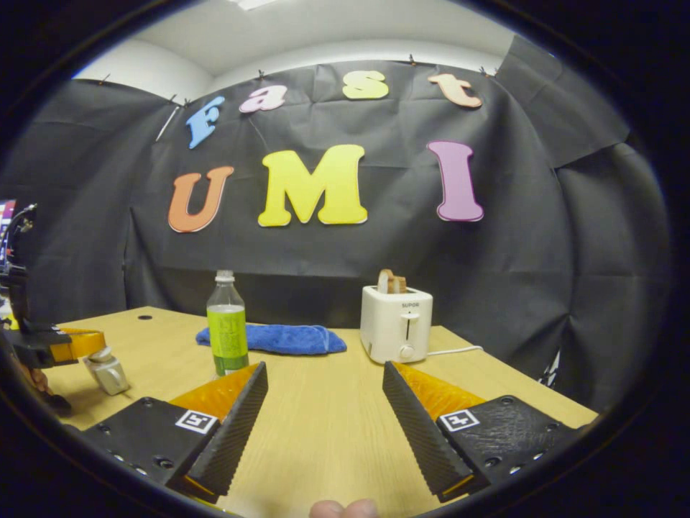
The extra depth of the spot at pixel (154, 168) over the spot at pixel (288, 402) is 22.7 inches.
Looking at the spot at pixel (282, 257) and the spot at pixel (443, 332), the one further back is the spot at pixel (282, 257).
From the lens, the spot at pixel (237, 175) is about 30.3 inches away.
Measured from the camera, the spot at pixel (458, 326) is 24.7 inches away.
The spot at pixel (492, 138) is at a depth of 24.0 inches.
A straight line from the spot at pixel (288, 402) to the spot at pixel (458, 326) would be 22.0 inches long.
